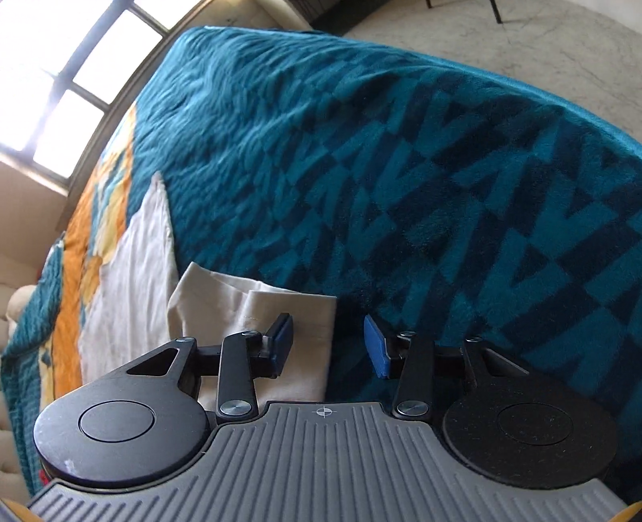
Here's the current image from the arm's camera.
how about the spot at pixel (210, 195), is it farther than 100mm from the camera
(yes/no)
yes
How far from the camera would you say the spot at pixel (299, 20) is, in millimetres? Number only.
1317
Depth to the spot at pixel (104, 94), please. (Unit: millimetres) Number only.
1363
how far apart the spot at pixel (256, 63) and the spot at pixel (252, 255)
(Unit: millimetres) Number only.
219
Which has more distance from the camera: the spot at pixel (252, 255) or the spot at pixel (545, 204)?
spot at pixel (252, 255)
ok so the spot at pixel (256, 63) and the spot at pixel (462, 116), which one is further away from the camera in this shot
spot at pixel (256, 63)
